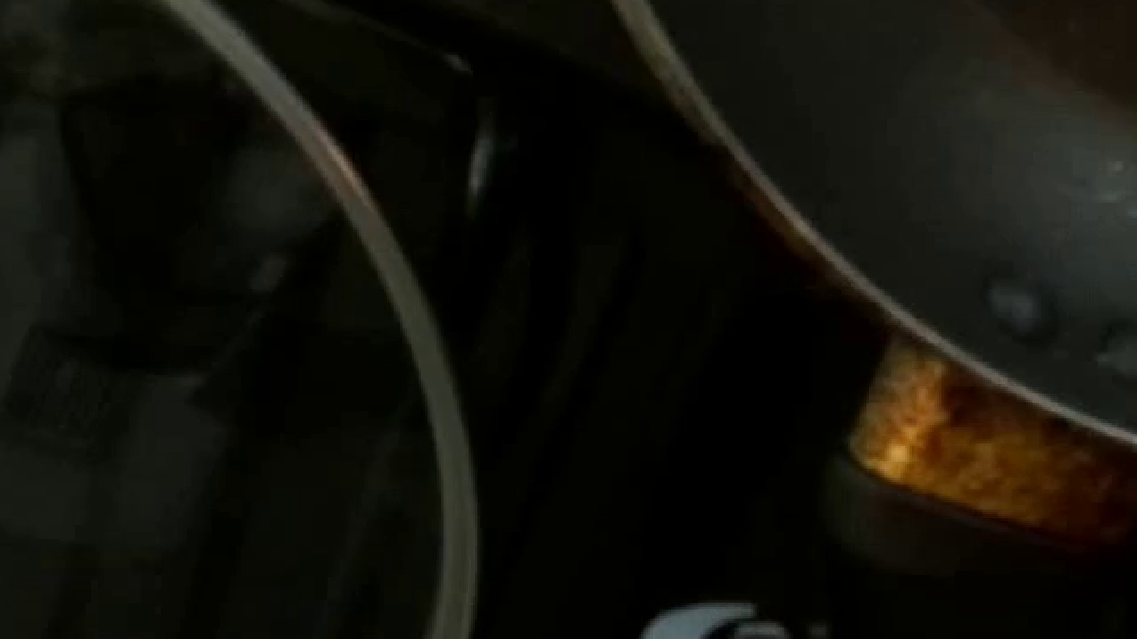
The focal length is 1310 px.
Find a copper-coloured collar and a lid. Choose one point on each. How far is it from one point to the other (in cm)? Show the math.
Copper-coloured collar: at (996, 448), depth ≈ 14.3 cm
Lid: at (174, 520), depth ≈ 19.5 cm
Difference across the image ≈ 11.3 cm
Depth difference = 19.5 - 14.3 = 5.2 cm
Straight-line distance = sqrt(difference across the image^2 + depth difference^2) = sqrt(11.3^2 + 5.2^2) = 12.4 cm
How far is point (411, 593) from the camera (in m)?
0.201
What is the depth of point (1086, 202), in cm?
14.5
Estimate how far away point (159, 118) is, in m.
0.170
